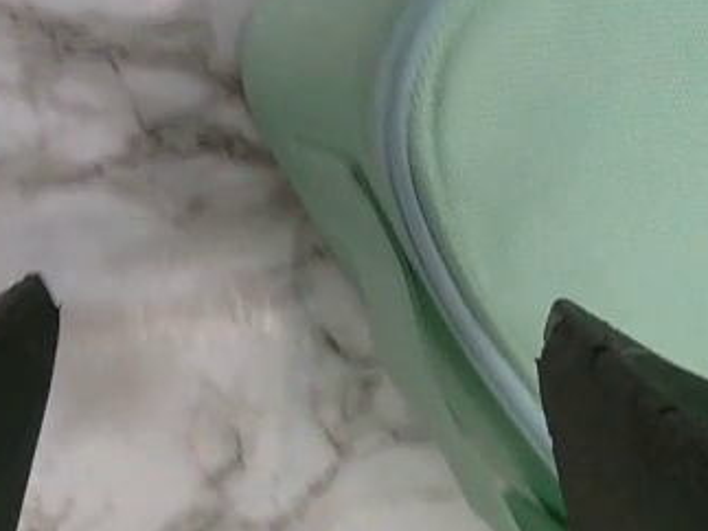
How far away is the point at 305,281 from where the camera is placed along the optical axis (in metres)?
0.266

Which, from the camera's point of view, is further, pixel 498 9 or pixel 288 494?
pixel 288 494

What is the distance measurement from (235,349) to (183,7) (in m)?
0.101

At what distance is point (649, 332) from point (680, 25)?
0.232 ft

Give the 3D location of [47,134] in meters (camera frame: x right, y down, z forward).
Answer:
(-0.080, -0.034, 0.220)

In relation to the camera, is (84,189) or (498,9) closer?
(498,9)

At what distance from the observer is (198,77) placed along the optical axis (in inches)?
9.23

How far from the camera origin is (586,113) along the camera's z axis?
0.592 ft

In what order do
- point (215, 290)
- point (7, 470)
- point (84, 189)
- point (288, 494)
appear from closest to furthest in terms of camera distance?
1. point (7, 470)
2. point (84, 189)
3. point (215, 290)
4. point (288, 494)

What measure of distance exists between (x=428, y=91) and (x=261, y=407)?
0.459ft

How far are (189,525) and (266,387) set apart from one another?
4.9cm

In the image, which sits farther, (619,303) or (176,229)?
(176,229)

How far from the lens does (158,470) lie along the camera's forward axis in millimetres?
260

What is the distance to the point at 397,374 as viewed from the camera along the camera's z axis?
0.891 feet

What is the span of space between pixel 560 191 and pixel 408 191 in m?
0.036

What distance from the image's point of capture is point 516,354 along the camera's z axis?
18.7 cm

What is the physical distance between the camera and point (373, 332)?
271 millimetres

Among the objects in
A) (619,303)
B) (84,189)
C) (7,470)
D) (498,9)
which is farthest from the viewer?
(84,189)

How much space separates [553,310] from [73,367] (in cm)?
14.9

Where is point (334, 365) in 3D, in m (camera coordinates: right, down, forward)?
(-0.007, 0.032, 0.278)

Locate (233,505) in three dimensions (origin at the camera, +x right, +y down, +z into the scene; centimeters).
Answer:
(-3.8, 7.5, 27.5)

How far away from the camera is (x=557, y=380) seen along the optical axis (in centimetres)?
13.7

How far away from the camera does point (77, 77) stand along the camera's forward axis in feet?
0.722
